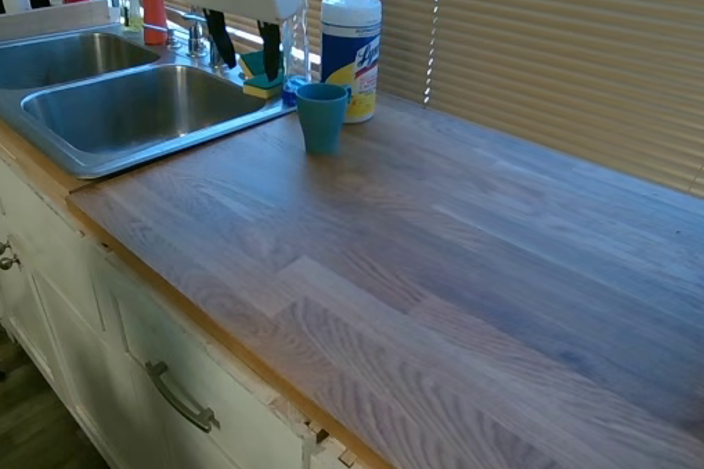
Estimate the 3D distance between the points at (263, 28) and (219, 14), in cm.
9.6
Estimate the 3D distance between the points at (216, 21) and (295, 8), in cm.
14.5
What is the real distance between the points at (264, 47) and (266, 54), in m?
0.010
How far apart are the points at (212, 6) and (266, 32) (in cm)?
9.3
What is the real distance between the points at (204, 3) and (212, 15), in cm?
2.2
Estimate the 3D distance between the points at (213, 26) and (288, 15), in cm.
15.3
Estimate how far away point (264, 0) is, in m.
0.670
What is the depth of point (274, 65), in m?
0.759
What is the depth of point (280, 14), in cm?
66.7
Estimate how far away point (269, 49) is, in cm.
73.2
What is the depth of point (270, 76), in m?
0.764
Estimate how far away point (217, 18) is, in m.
0.771
